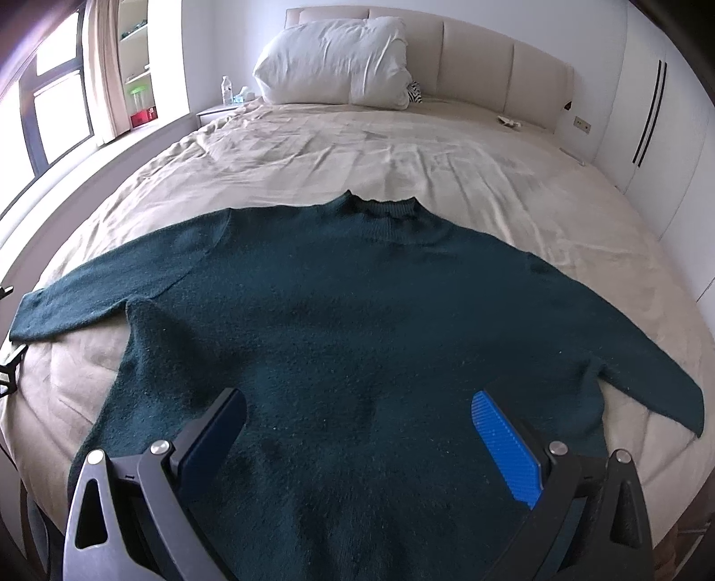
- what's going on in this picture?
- a dark teal long-sleeved top is spread out on a bed with a beige cover, with gripper fingers reaching in from the bottom of the view.
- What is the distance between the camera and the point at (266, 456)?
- 16.6 centimetres.
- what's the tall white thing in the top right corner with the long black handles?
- a white wardrobe or cupboard
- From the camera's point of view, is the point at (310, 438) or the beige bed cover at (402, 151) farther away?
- The beige bed cover at (402, 151).
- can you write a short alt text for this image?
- a bedroom seen from a gripper camera, with a dark sweater laid flat on the bed.
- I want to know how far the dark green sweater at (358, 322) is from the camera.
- 24.1 centimetres.
